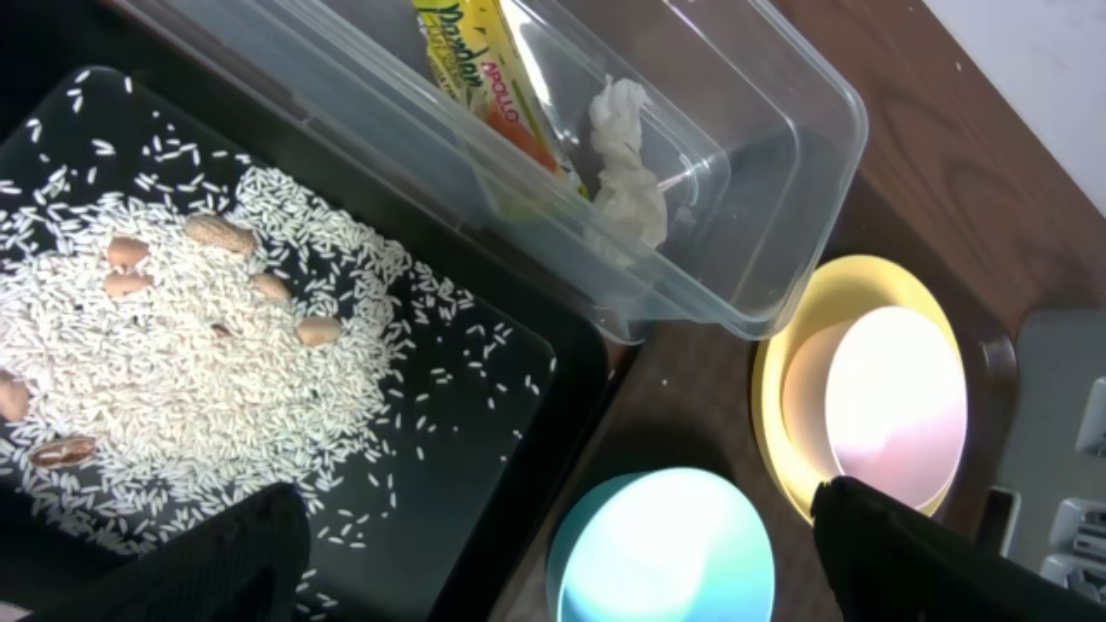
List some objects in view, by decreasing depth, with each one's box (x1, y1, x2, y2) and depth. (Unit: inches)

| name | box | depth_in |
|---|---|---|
| yellow plate | [752, 256, 959, 522] | 14.5 |
| pink cup | [783, 306, 966, 508] | 13.9 |
| blue cup | [546, 468, 774, 622] | 12.4 |
| clear plastic container | [118, 0, 868, 340] | 12.2 |
| black tray | [0, 2, 605, 620] | 11.3 |
| crumpled plastic bag | [588, 76, 667, 266] | 11.1 |
| yellow snack packet | [413, 0, 588, 197] | 11.0 |
| peanut | [296, 316, 342, 347] | 10.1 |
| peanut | [251, 273, 290, 301] | 9.9 |
| peanut | [185, 214, 256, 256] | 9.6 |
| peanut | [107, 237, 149, 270] | 9.1 |
| peanut | [104, 273, 154, 297] | 9.0 |
| peanut | [28, 437, 97, 470] | 8.7 |
| peanut | [0, 370, 29, 422] | 8.5 |

